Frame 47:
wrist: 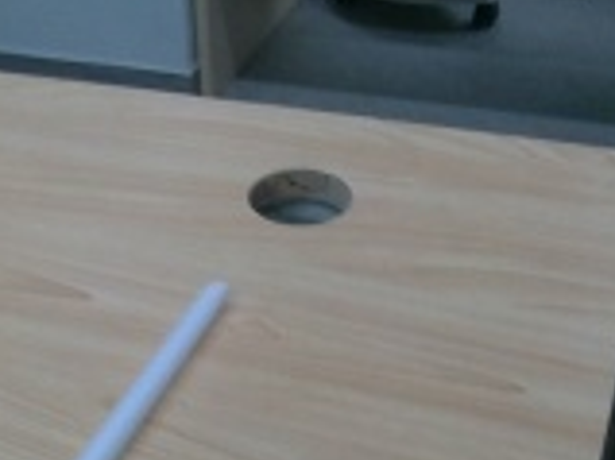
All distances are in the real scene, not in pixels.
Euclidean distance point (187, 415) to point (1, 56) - 64.0 inches.
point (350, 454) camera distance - 11.6 inches.
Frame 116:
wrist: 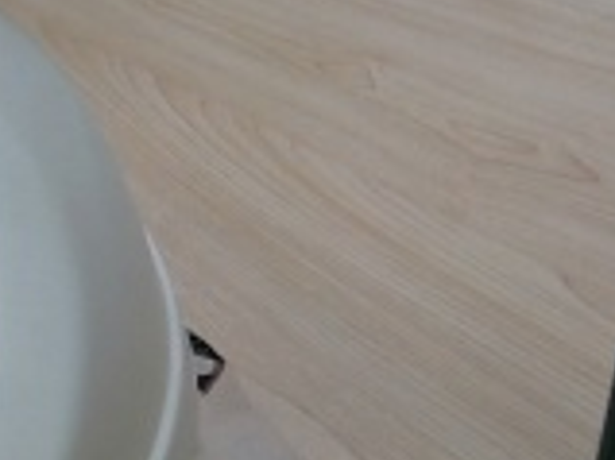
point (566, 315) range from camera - 11.5 inches.
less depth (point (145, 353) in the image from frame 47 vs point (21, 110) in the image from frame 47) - Point (145, 353) in the image from frame 47.
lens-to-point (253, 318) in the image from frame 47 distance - 13.8 inches.
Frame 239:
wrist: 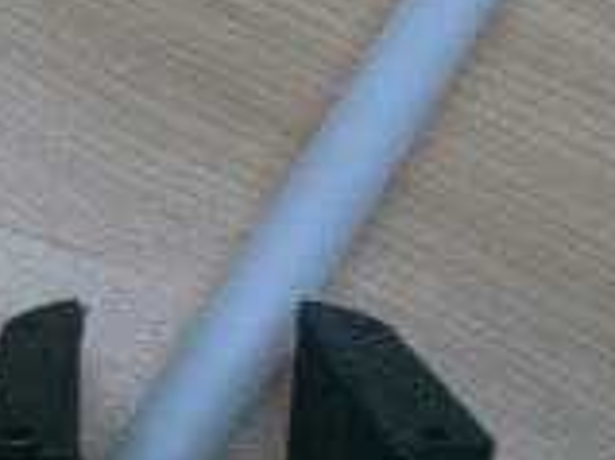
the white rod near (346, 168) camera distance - 4.7 inches.
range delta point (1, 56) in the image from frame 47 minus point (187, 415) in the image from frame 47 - 56.8 inches.
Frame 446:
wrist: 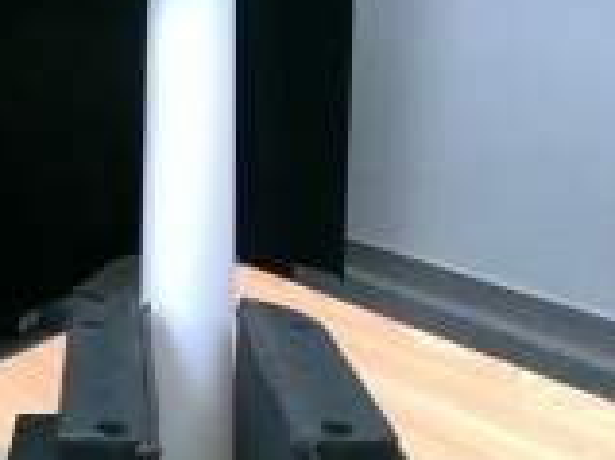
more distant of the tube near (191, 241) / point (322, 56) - Point (322, 56).
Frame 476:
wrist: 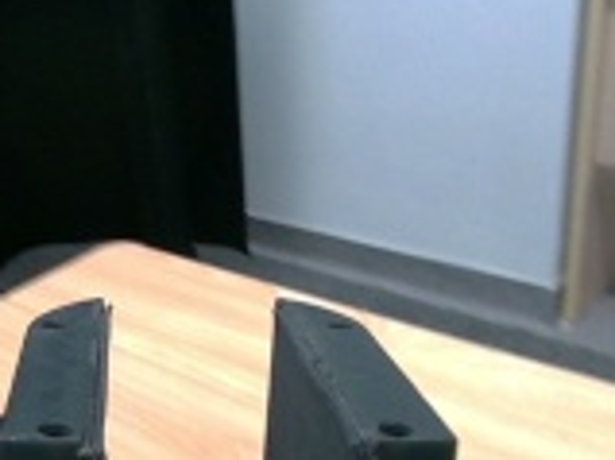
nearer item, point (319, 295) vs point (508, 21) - Point (508, 21).
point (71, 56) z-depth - 66.4 inches.
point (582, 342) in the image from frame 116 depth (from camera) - 11.2 inches.
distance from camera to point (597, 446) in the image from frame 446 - 20.8 inches.
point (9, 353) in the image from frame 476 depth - 24.0 inches.
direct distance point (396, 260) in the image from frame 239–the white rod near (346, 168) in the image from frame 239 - 0.6 inches.
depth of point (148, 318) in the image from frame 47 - 13.7 inches.
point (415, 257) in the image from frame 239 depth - 4.9 inches.
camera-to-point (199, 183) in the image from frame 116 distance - 13.6 inches.
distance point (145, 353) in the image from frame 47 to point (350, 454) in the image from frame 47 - 3.6 inches.
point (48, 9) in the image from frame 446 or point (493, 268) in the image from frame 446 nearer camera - Point (48, 9) in the image from frame 446.
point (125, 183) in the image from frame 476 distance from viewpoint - 71.0 inches.
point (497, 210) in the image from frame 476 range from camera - 67.1 inches.
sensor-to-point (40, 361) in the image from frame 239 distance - 3.1 inches.
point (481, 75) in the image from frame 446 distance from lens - 68.2 inches.
